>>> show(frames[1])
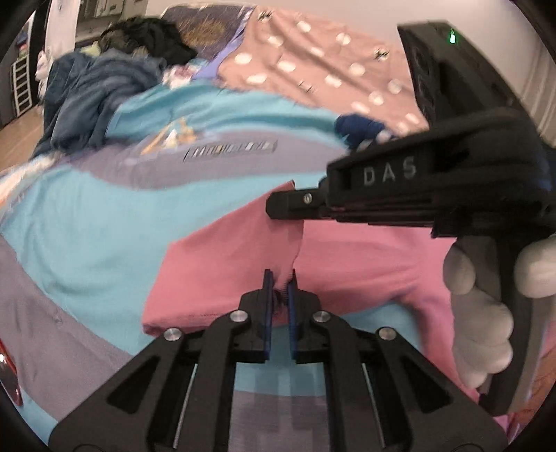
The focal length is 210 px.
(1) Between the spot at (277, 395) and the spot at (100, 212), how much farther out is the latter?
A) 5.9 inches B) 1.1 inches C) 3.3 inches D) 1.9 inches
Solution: A) 5.9 inches
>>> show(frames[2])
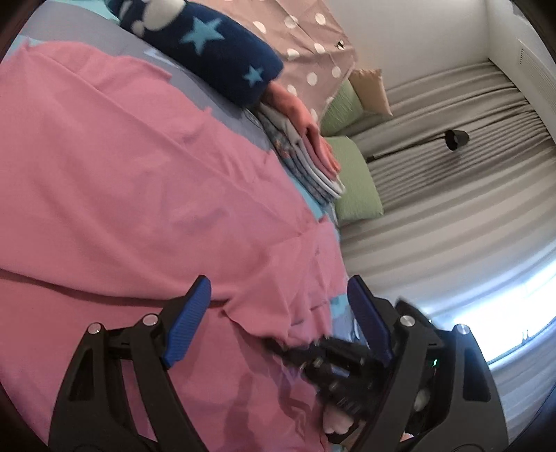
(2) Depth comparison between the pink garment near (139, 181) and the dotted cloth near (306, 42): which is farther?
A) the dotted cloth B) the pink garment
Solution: A) the dotted cloth
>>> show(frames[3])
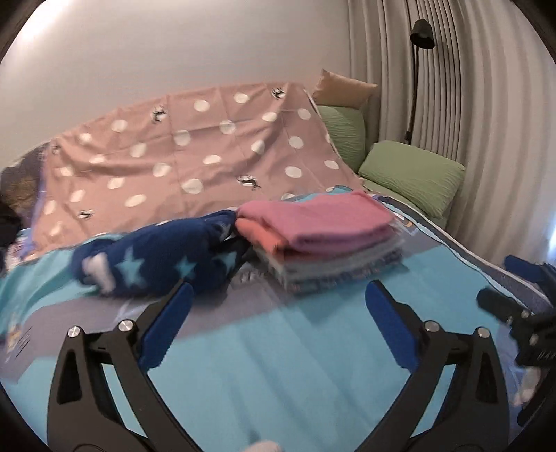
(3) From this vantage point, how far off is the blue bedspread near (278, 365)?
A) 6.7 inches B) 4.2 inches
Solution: A) 6.7 inches
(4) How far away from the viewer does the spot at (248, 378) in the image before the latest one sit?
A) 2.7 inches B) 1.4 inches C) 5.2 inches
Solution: C) 5.2 inches
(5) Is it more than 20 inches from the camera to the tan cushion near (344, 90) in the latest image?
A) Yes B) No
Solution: A) Yes
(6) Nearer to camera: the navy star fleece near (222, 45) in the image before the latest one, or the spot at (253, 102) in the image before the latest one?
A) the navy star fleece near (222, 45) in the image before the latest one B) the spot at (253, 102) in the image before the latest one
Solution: A) the navy star fleece near (222, 45) in the image before the latest one
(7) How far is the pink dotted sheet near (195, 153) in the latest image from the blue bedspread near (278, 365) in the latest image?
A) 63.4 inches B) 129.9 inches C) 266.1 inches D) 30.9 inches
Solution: D) 30.9 inches
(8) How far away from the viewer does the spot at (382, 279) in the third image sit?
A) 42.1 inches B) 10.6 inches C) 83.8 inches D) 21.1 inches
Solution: B) 10.6 inches
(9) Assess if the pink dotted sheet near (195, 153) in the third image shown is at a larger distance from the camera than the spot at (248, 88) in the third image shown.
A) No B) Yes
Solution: A) No
